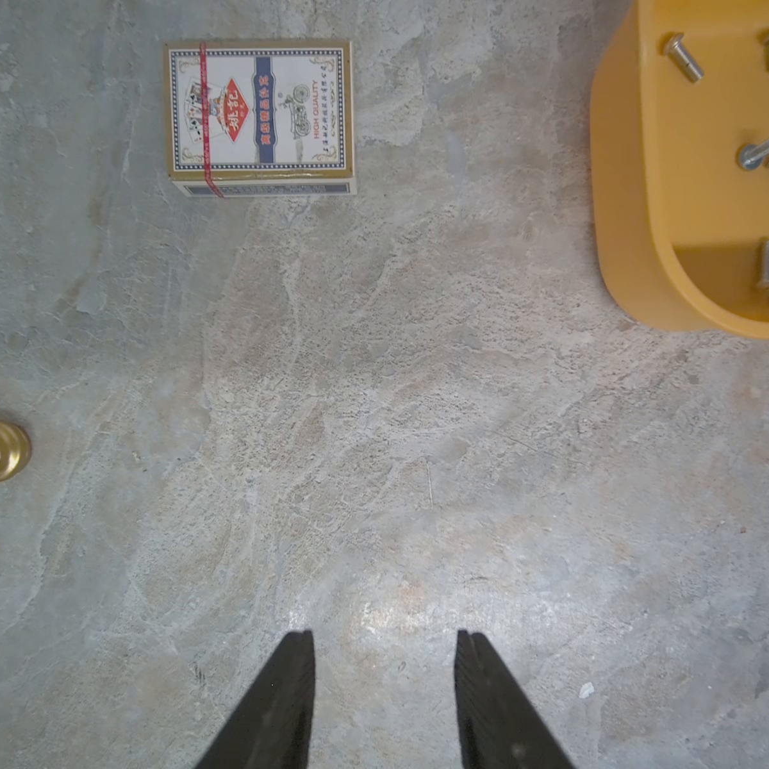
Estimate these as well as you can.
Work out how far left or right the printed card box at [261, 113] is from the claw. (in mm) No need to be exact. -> Left 58 millimeters.
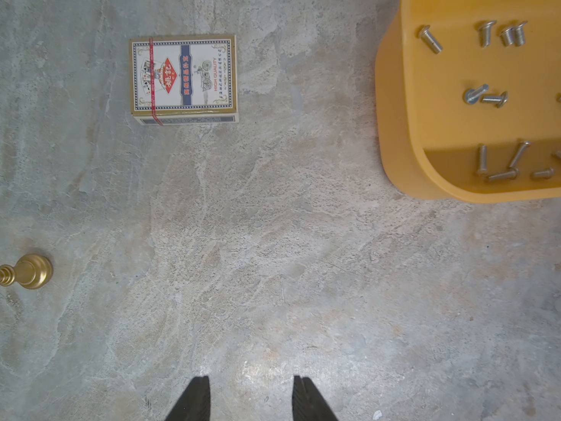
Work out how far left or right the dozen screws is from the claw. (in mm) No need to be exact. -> Right 201 millimeters.
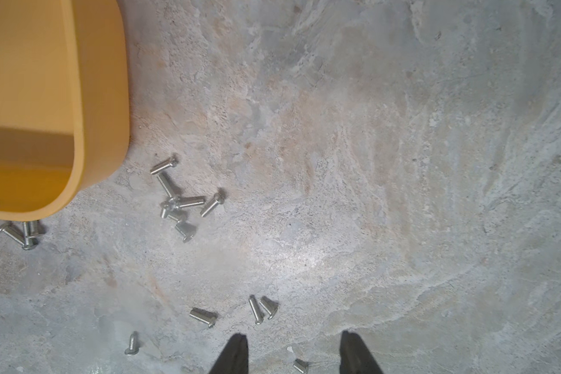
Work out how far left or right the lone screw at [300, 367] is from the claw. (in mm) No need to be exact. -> Right 4 millimeters.
